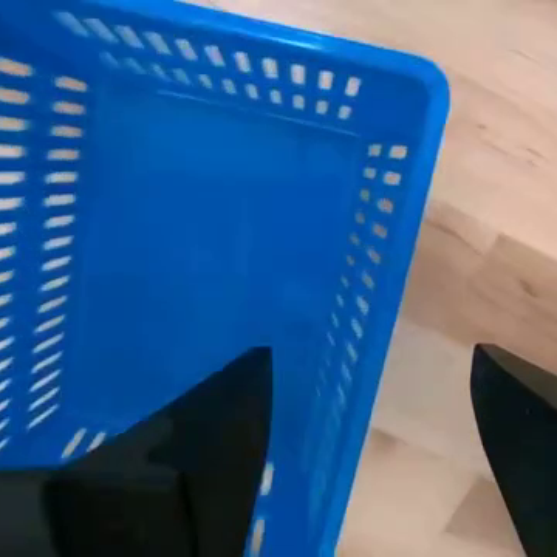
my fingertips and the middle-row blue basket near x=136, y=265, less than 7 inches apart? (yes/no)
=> yes
